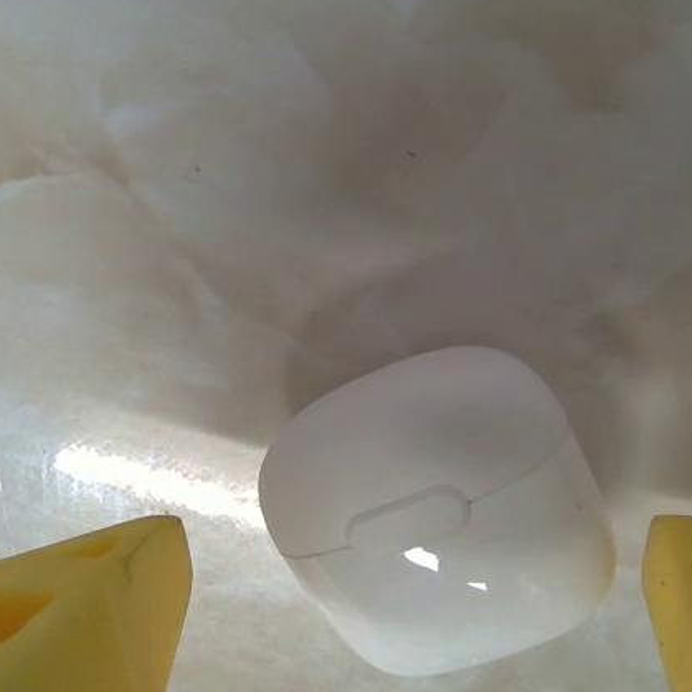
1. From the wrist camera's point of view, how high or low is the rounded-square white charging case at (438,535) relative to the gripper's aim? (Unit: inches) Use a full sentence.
To line the gripper up with the rounded-square white charging case at (438,535) in its own frame, it must move 0.3in up.
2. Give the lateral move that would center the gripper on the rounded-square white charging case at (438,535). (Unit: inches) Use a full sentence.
The off-center distance of the rounded-square white charging case at (438,535) from the gripper centerline is 0.1in right.
